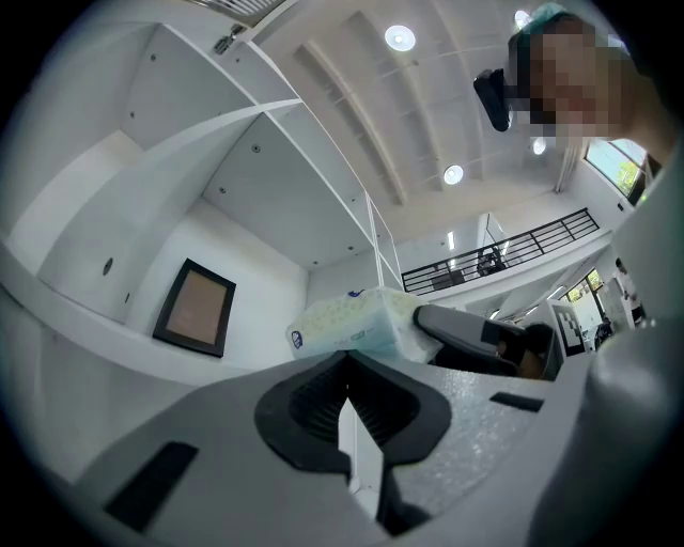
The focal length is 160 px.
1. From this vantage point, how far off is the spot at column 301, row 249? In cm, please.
Approximately 44.5 cm
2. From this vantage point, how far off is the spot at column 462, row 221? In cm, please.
Approximately 417.9 cm
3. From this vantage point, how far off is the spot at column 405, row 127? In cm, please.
Approximately 276.9 cm
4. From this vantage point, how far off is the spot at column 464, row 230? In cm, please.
Approximately 435.6 cm
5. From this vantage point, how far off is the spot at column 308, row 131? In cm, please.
Approximately 41.7 cm
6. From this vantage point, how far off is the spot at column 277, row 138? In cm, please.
Approximately 20.7 cm
